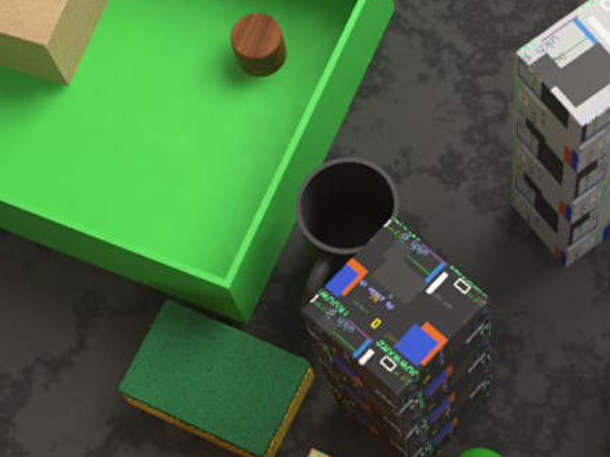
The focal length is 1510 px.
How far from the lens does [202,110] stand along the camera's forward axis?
1.093 meters

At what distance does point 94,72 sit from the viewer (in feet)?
3.658

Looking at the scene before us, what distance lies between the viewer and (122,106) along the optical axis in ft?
3.615

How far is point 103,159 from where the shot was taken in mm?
1088

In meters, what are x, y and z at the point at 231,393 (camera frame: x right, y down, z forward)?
(-0.048, 0.108, 0.984)

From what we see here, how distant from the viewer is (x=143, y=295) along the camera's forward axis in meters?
1.049

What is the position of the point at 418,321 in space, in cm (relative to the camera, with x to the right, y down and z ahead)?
(6.1, 5.0, 80.8)

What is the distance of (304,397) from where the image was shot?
39.69 inches

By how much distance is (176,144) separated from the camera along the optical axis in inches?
42.72

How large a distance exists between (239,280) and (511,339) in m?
0.187

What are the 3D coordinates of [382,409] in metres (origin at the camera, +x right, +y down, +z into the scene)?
(0.045, 0.104, 0.868)

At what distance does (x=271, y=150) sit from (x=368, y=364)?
0.306 m

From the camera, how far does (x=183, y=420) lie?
3.219 feet

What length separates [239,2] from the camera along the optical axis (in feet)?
3.681
